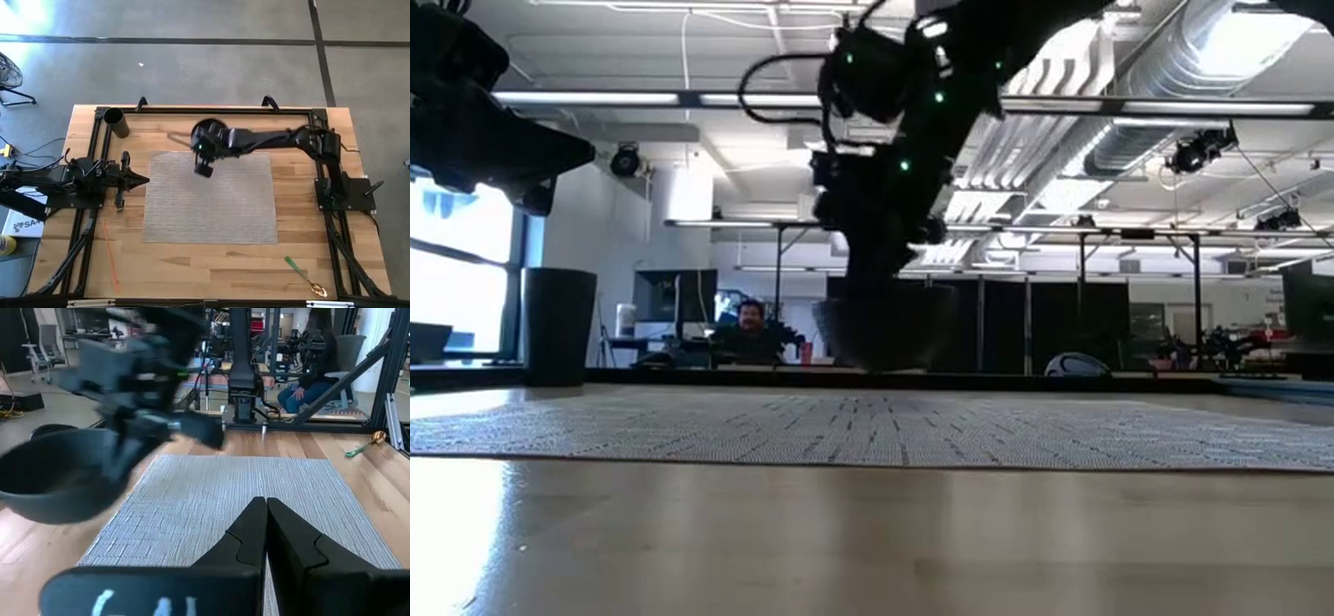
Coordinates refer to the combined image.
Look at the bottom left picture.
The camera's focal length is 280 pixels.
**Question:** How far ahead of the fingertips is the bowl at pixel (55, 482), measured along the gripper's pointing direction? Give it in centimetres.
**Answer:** 20.9 centimetres

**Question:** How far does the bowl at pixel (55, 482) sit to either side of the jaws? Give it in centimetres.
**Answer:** left by 24.2 centimetres

